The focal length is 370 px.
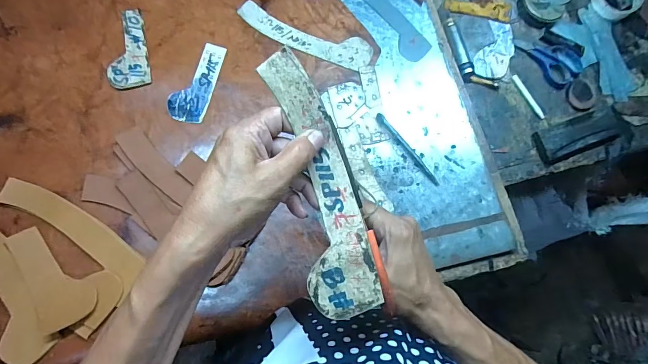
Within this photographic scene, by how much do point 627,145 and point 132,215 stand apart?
0.784 meters

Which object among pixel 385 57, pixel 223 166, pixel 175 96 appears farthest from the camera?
pixel 385 57

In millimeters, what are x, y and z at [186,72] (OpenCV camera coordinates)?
(-193, -154, 521)

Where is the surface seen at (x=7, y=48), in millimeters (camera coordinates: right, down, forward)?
(-425, -180, 497)

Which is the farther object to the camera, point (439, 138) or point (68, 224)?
point (439, 138)

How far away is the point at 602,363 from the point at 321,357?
1520 millimetres

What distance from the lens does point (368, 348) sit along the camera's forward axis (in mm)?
302

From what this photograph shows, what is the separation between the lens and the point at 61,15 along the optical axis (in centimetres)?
52.2

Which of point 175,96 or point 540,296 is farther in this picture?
point 540,296

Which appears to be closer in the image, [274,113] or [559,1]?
[274,113]

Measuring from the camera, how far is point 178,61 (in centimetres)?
52.4

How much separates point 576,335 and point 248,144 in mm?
1608

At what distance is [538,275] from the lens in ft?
4.674

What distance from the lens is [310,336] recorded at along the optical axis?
334 millimetres

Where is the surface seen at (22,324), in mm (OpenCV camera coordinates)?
(-339, 160, 417)

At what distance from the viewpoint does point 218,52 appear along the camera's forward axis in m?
0.532

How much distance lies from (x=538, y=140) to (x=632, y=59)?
0.309 metres

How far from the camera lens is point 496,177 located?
53.8 centimetres

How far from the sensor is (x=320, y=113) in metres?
0.296

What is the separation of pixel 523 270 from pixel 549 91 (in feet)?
3.416

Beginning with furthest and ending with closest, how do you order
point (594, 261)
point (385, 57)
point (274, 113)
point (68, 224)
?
1. point (594, 261)
2. point (385, 57)
3. point (68, 224)
4. point (274, 113)

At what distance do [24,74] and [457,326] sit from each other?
1.975 feet

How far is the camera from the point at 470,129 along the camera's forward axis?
1.824 feet
